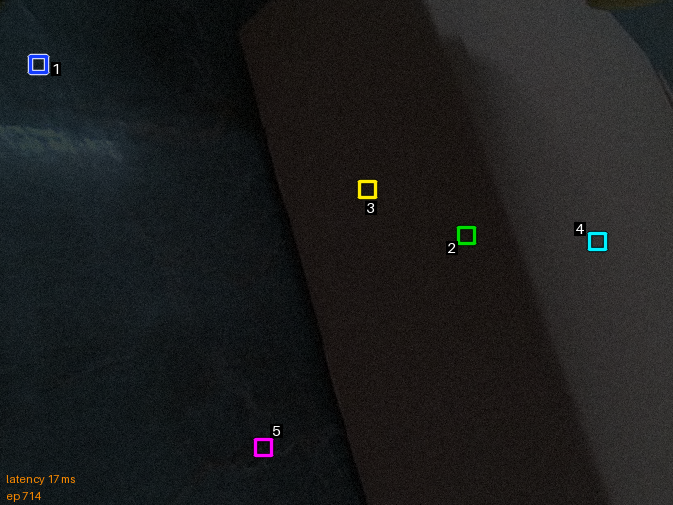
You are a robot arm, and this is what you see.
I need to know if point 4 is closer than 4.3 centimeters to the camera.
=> no
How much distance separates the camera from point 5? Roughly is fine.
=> ~10 centimeters
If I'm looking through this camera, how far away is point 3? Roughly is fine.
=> ~10 centimeters
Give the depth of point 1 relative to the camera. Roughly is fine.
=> ~9 centimeters
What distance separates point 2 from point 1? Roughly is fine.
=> ~7 centimeters
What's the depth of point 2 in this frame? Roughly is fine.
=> ~9 centimeters
